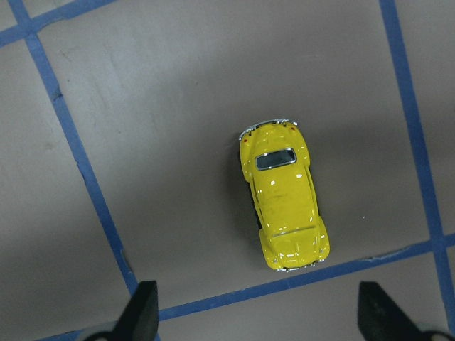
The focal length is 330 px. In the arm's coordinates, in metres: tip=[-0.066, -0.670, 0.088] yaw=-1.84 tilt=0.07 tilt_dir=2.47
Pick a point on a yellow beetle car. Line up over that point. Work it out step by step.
Yellow beetle car: at (274, 150)
Where the gripper would land: (249, 223)
Error right in the image ≈ 0.016 m
Error up in the image ≈ 0.060 m
Image right, in the arm's axes = (cos(yaw), sin(yaw)) = (cos(-1.84), sin(-1.84)) = (-0.266, -0.964)
Image up, in the arm's axes = (-sin(yaw), cos(yaw)) = (0.964, -0.266)
Move = error right × image right + error up × image up = 0.016 × (-0.266, -0.964) + 0.060 × (0.964, -0.266) = (0.054, -0.031) m
New position = tip + move = (-0.066, -0.670) + (0.054, -0.031) = (-0.012, -0.701) m
Distance to move = √(0.054² + (-0.031)²) = 0.062 m
Lined up before the move (within 0.02 m)? 0.062 ≥ 0.02, so no
